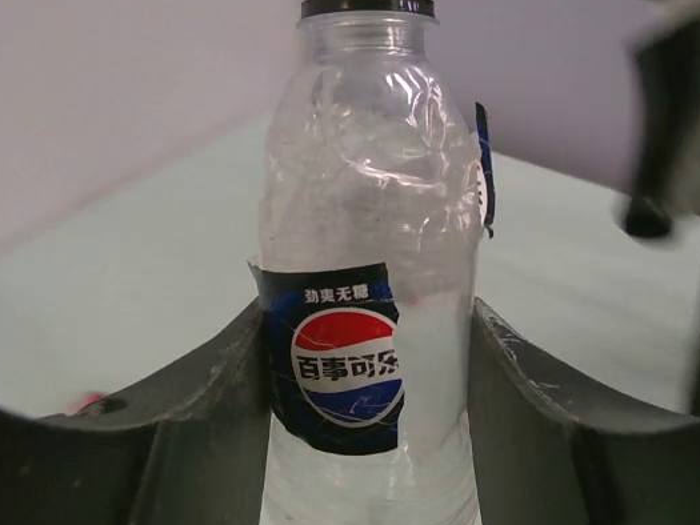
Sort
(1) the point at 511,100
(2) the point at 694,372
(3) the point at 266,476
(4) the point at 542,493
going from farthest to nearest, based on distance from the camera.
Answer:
(1) the point at 511,100
(2) the point at 694,372
(3) the point at 266,476
(4) the point at 542,493

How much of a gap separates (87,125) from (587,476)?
2.302 feet

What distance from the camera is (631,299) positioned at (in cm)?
54.3

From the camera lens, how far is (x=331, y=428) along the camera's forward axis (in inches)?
4.58

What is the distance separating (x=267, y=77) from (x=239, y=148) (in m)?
0.17

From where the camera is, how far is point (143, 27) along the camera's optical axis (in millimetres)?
646

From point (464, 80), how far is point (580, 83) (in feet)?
0.60

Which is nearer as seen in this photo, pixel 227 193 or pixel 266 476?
pixel 266 476

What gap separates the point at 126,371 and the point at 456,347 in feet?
1.42

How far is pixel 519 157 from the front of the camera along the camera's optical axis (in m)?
0.84

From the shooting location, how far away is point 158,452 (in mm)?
65

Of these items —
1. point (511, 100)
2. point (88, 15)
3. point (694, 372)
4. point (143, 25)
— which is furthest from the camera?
point (511, 100)

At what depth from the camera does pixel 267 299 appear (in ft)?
0.37

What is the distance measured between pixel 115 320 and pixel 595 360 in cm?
46.7

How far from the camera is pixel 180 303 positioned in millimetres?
542

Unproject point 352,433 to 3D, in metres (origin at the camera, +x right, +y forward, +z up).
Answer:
(0.001, 0.116, -0.038)

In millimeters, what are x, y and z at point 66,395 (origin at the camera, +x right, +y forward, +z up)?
(-243, 462, -113)

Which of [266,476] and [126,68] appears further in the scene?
[126,68]

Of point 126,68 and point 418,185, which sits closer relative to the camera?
point 418,185

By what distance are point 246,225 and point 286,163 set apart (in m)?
0.54

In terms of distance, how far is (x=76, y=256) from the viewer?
0.59 m

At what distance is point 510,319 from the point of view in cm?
52.4

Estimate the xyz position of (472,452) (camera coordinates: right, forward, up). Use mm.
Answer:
(31, 130, -48)
